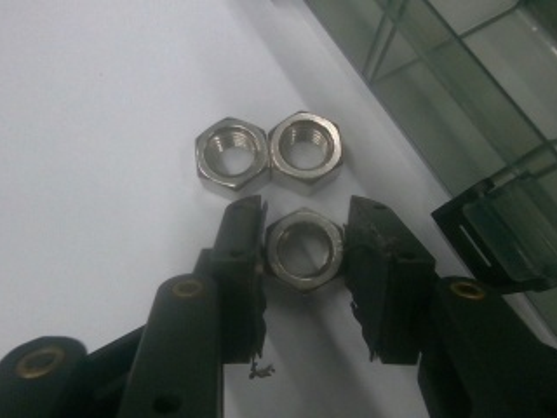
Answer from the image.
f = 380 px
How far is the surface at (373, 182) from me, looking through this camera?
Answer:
The surface at (373, 182) sits about 11.6 centimeters away.
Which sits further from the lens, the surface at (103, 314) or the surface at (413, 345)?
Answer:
My answer is the surface at (103, 314).
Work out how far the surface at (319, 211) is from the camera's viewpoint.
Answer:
Its depth is about 10.6 centimeters.
